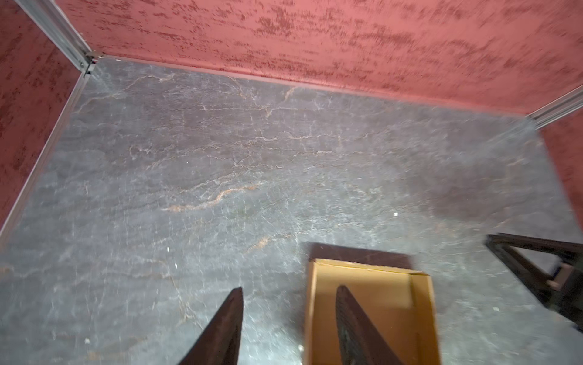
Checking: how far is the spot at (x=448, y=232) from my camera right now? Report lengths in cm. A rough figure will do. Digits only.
42
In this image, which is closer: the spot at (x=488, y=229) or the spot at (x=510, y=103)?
spot at (x=488, y=229)
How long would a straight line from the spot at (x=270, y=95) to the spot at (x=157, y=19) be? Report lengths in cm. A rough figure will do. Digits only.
26
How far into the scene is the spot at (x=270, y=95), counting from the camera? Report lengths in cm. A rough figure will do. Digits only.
48
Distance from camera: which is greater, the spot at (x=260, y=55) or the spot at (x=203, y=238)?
spot at (x=260, y=55)
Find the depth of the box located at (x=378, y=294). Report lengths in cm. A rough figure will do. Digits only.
36
